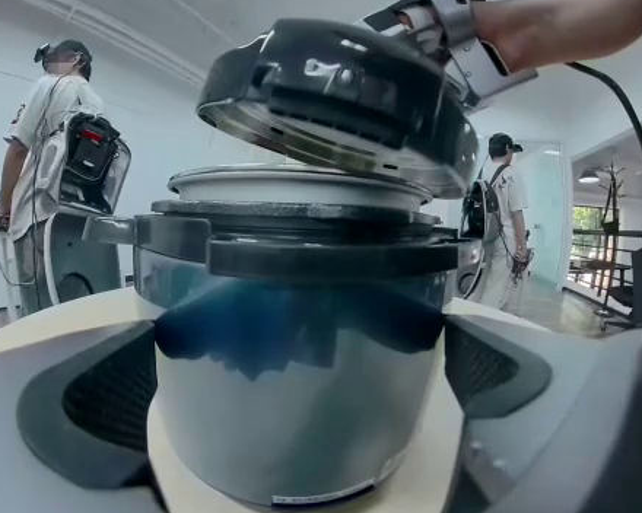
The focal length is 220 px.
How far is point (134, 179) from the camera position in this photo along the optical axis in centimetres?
209.3

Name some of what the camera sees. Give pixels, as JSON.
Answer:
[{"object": "pot", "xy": [289, 433]}, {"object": "lid", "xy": [334, 107]}]

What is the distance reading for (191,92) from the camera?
2447mm

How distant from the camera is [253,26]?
2.094 metres

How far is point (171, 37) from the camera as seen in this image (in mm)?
1689

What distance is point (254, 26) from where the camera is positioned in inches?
82.46

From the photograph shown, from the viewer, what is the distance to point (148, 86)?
72.45 inches

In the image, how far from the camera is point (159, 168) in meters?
2.360

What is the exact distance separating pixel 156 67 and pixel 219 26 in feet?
3.795

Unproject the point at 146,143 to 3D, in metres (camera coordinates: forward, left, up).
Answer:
(2.096, 2.240, 1.365)

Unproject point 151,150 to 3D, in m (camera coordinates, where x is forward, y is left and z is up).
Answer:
(2.180, 2.215, 1.295)

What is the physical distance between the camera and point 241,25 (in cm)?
203.4
